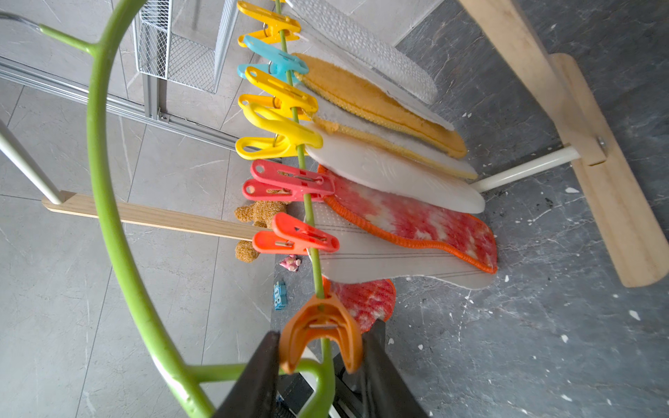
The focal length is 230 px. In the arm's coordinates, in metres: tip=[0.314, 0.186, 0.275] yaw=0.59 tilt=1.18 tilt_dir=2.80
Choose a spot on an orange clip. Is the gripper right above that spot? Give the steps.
Orange clip: at (324, 319)
Where the gripper would land: (323, 342)
Gap right in the picture ~ 0.001 m
Gap up in the picture ~ 0.008 m
Picture right, in the arm's axes = (cos(yaw), sin(yaw)) = (cos(0.59), sin(0.59)) = (0.831, 0.556)
Picture up, in the arm's axes = (-sin(yaw), cos(yaw)) = (-0.556, 0.831)
Move = gap right * picture right + gap up * picture up = 0.001 * (0.831, 0.556) + 0.008 * (-0.556, 0.831) = (-0.004, 0.007) m
Target = tip + move = (0.314, 0.186) + (-0.004, 0.007) = (0.310, 0.193) m
Distance to move = sqrt((-0.004)**2 + 0.007**2) = 0.008 m
Lined up (within 0.02 m)? 0.008 < 0.02, so yes
